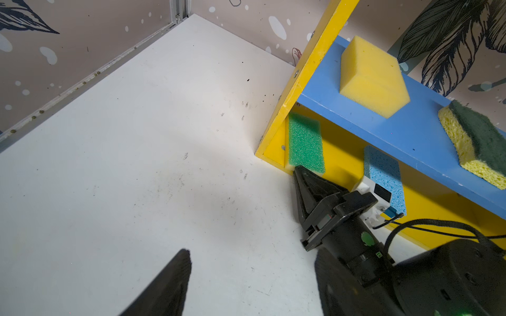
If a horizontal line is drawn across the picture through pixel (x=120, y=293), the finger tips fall above it.
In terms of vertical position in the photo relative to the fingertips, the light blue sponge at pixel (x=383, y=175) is further up.
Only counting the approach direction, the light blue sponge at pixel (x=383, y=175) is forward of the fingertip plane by 9.1 inches.
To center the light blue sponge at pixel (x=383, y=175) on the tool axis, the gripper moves 10.2 inches right and 4.1 inches down.
